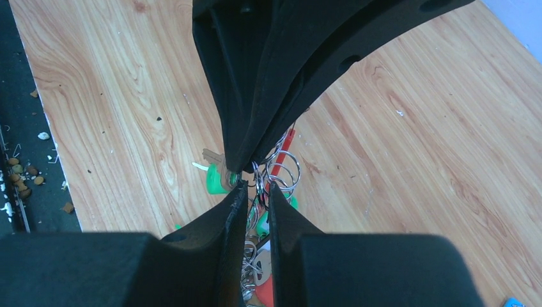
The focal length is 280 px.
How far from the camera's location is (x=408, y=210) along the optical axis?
290 millimetres

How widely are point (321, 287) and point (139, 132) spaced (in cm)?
25.6

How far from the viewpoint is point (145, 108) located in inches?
10.33

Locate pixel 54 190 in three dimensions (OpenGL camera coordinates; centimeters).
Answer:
(-18.2, -3.3, -23.1)

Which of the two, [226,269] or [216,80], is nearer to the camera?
[226,269]

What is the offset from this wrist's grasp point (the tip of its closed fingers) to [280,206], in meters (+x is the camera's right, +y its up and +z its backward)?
(0.010, -0.002, 0.044)

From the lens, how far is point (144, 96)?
0.27 metres

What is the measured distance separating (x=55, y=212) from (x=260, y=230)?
0.557 ft

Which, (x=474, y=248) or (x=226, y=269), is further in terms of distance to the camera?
(x=474, y=248)

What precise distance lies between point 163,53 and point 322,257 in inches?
12.19

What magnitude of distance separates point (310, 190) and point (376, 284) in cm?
24.3

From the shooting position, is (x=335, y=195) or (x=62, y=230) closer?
(x=62, y=230)

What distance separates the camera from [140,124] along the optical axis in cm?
25.4

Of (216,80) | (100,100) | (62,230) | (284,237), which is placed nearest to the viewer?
(284,237)

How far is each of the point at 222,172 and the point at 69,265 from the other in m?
0.13

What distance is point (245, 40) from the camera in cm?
11.6

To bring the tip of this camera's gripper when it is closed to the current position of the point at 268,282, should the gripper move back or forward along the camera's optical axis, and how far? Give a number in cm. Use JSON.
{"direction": "forward", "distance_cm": 7.2}

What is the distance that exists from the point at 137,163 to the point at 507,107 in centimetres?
50.5

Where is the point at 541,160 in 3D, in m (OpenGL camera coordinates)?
(0.375, -0.011, -0.375)

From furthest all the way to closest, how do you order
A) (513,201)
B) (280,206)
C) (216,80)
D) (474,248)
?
(513,201) → (474,248) → (216,80) → (280,206)

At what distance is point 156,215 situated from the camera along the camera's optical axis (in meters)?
0.23

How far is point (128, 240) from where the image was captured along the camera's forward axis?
0.109ft

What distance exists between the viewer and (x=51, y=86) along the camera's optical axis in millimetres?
248

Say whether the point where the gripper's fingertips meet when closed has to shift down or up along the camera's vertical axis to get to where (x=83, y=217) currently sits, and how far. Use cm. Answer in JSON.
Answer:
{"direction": "down", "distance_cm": 3.2}

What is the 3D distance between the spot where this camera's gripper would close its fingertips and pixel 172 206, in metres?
0.12

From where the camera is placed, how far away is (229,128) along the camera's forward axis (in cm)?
14.1

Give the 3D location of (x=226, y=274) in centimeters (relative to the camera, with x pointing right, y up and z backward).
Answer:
(-1.2, -3.4, -7.6)
